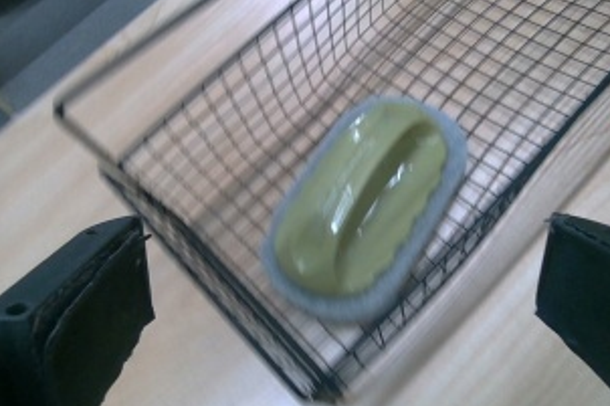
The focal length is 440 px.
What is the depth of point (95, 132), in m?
0.339
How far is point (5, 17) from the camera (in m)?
1.536
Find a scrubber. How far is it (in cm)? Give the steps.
Position in the image: (364, 203)
Endpoints: (305, 311), (419, 103)
Span in pixels = sqrt((419 - 305)^2 + (311 - 103)^2) = 237 px
True span ≈ 12.3 cm
Distance = focal length * true span / span in pixels = 440 * 12.3 / 237 = 22.8 cm
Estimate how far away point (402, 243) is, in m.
0.220
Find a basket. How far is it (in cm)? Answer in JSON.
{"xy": [503, 41], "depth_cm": 28.2}
